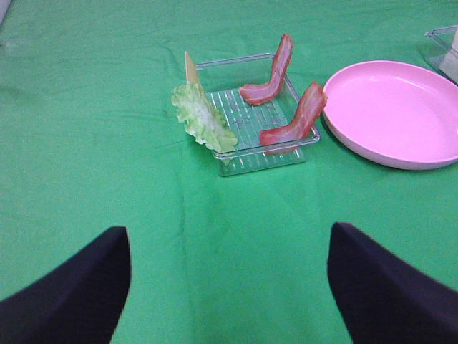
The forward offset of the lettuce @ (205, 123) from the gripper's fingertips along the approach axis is 31.6 cm.
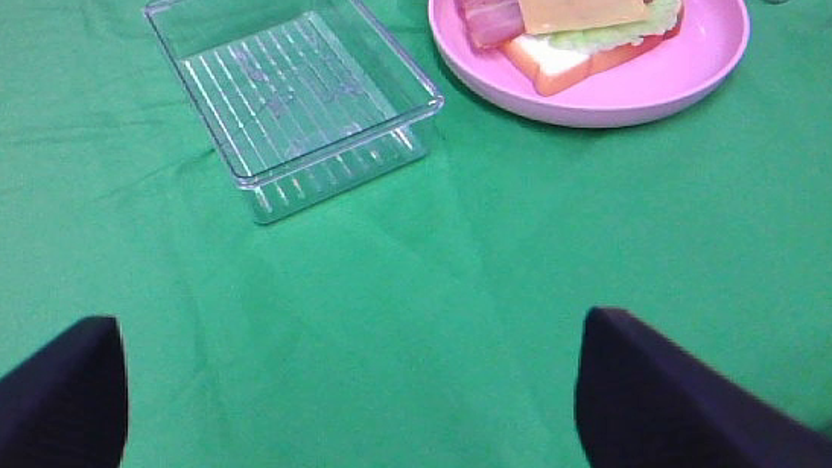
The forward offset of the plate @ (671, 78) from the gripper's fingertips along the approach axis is 38.5 cm.
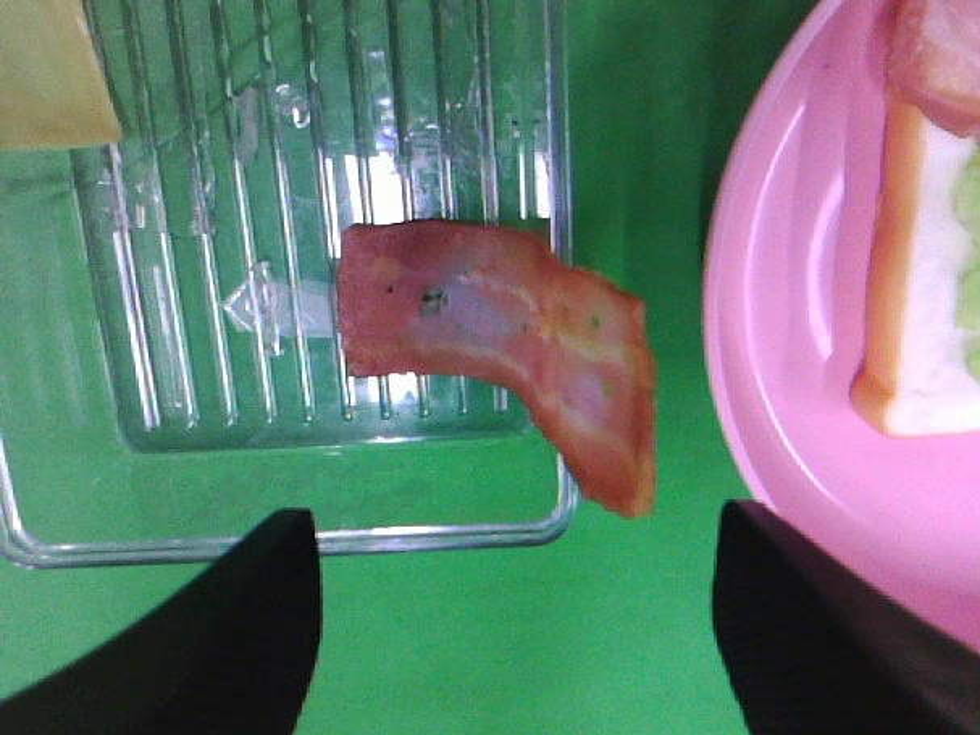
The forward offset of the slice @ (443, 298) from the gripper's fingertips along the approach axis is 10.5 cm.
